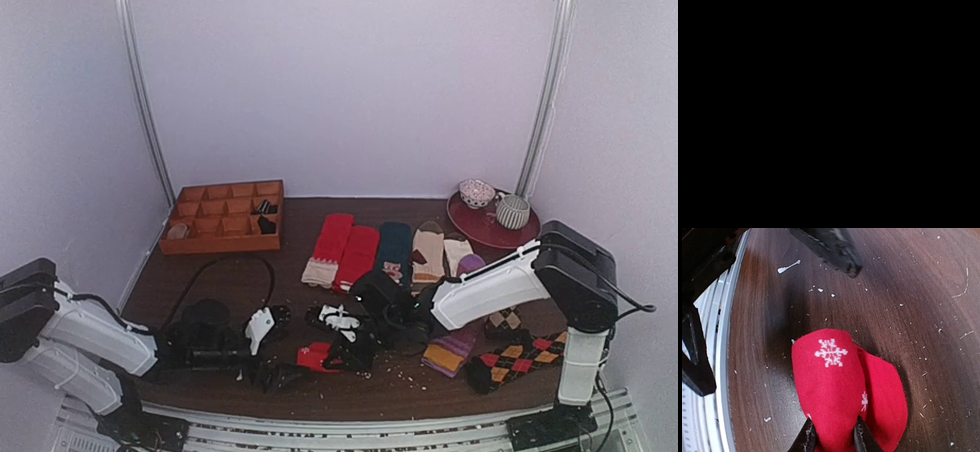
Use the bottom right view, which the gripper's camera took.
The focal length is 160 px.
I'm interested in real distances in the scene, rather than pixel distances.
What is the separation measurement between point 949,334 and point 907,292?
51 mm

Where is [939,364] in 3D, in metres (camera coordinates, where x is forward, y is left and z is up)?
(0.101, -0.081, -0.020)

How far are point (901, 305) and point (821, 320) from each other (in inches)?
2.77

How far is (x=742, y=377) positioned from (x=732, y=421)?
52mm

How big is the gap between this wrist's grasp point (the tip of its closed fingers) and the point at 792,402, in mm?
46

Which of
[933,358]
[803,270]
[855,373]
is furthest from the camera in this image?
[803,270]

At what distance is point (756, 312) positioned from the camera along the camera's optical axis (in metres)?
0.163

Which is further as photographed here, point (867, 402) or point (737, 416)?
point (737, 416)

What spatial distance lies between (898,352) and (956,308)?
2.78 inches

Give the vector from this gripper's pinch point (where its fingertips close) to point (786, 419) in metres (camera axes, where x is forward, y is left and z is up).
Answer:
(0.025, 0.041, -0.013)

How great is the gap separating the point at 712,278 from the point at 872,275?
0.138 m

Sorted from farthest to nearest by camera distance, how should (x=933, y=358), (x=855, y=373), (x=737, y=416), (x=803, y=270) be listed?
(x=803, y=270) → (x=737, y=416) → (x=933, y=358) → (x=855, y=373)

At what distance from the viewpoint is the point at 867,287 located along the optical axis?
13.7 centimetres

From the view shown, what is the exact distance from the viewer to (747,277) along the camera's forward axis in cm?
19.3

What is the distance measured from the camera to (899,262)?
0.451ft

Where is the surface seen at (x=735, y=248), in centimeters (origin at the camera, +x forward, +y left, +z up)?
(24.5, 19.9, 18.5)

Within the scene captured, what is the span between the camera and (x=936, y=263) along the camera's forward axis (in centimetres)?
12.7

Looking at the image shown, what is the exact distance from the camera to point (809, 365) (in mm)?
83

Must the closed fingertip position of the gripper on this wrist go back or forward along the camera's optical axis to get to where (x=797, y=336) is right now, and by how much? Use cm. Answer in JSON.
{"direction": "forward", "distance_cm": 4.7}

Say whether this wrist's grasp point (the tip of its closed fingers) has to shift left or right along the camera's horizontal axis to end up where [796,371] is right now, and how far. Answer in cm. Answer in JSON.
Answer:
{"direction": "left", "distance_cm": 2.4}

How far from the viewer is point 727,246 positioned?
0.078m

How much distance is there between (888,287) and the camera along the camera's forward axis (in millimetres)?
132

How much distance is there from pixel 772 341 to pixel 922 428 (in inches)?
5.88

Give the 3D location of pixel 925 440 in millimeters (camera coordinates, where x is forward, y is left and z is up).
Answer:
(86, -68, -75)

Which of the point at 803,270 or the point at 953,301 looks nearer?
the point at 953,301

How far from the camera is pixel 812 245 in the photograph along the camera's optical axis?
0.084 meters

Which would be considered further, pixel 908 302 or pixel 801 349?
pixel 908 302
